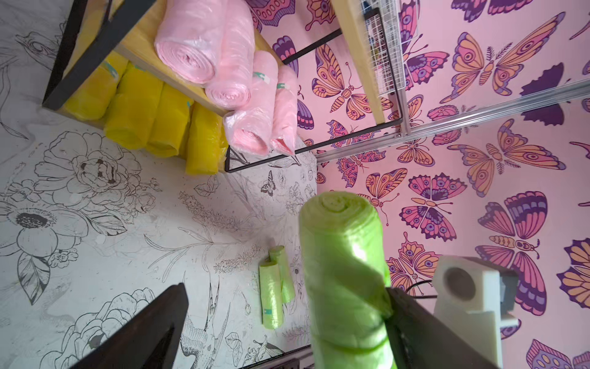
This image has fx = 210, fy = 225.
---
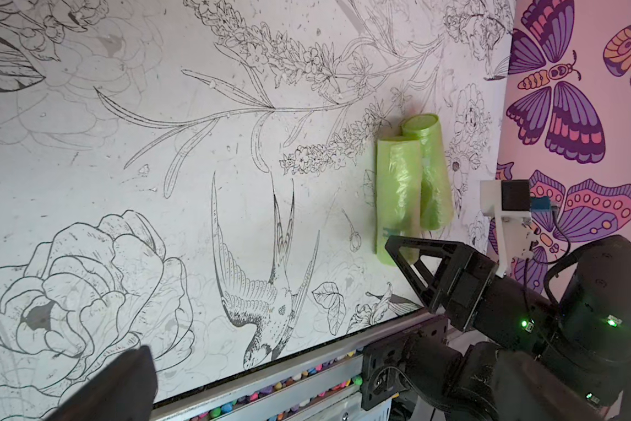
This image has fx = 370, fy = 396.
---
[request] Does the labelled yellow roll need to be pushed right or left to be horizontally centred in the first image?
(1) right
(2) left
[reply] 1
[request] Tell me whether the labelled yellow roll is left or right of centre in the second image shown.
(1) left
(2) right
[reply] 2
